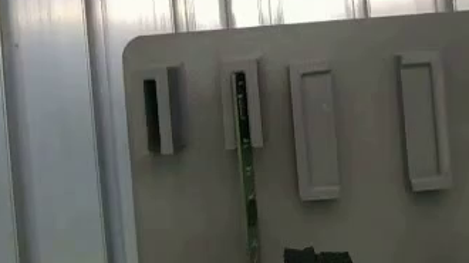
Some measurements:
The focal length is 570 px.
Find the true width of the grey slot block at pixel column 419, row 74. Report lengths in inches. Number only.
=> 0.7
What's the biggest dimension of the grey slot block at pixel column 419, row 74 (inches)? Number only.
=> 2.3
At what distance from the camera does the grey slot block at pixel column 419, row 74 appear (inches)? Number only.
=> 9.5
